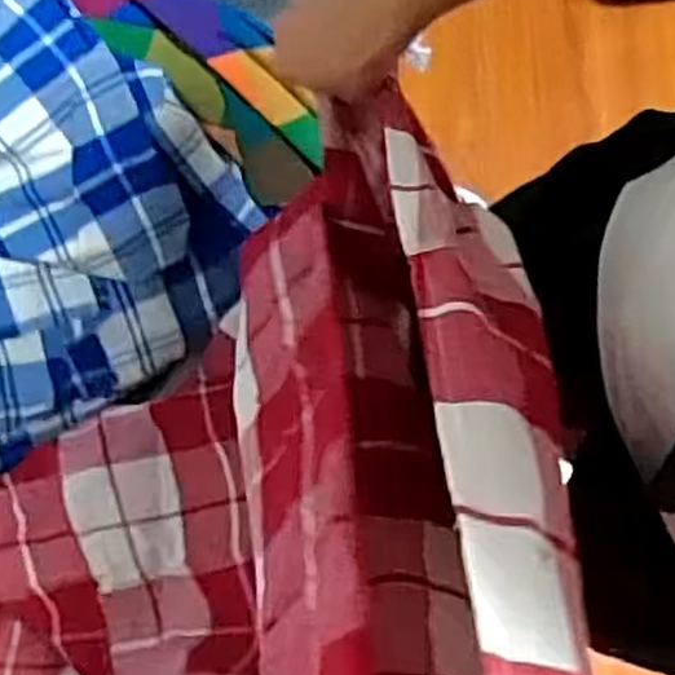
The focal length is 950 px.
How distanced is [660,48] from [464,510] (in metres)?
1.273

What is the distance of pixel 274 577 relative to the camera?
504 millimetres

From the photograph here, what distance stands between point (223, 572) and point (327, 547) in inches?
15.42

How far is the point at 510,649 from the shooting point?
33.5 centimetres

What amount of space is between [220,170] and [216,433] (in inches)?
9.46

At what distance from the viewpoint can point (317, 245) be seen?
63.4 cm

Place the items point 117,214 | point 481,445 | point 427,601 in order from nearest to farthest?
point 481,445 → point 427,601 → point 117,214

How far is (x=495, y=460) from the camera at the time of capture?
38.9 centimetres

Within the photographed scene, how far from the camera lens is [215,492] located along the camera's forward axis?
84.5 centimetres

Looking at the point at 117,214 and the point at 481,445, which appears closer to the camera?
the point at 481,445

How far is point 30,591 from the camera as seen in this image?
85.2cm

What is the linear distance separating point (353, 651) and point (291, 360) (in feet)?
0.699

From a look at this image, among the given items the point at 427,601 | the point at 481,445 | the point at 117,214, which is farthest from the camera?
the point at 117,214

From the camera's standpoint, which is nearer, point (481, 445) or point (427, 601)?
point (481, 445)

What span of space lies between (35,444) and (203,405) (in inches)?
6.53

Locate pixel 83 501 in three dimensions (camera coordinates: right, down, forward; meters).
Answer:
(-0.220, 0.137, 0.849)

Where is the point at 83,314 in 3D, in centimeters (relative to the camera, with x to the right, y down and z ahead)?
(-23.6, -2.3, 88.4)

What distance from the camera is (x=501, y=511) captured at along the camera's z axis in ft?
1.228

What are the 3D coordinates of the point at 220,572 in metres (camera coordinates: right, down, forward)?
(-0.097, 0.188, 0.824)

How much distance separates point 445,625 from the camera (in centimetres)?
52.4

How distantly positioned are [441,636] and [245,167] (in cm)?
50.9

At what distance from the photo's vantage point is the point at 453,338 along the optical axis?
1.417 ft
